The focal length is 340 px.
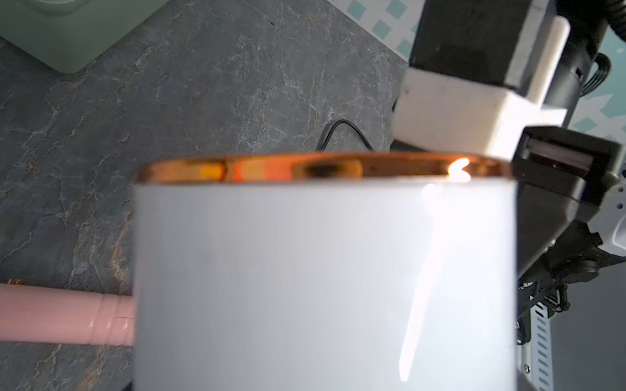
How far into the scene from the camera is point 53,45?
0.998 feet

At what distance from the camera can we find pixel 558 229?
0.138m

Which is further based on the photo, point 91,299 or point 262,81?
point 262,81

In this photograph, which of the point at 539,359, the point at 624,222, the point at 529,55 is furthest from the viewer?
the point at 539,359

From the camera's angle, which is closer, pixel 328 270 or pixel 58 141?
pixel 328 270

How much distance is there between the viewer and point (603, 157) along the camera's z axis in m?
0.136

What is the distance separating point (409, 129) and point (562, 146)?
93 mm

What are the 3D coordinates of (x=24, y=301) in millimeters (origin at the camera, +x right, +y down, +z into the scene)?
(-198, 67, 249)

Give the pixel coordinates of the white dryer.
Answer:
(325, 321)

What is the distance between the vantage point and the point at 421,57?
0.092m

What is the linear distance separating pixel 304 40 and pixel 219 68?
0.157 metres

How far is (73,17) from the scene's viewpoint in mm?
283

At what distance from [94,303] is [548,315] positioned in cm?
57.3

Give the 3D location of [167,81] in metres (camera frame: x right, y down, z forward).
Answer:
(-0.169, -0.126, 0.397)

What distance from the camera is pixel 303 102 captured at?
47.2 centimetres

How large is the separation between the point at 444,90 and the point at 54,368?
32.5cm

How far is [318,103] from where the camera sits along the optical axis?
48.4 cm

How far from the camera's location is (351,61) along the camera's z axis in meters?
0.549
